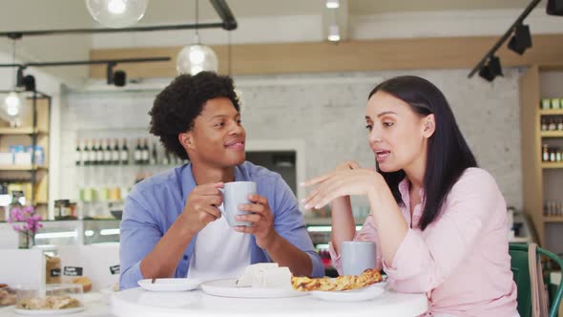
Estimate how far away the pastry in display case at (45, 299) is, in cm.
238.3
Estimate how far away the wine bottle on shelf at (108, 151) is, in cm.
860.9
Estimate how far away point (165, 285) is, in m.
1.68
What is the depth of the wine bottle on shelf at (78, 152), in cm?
871.1
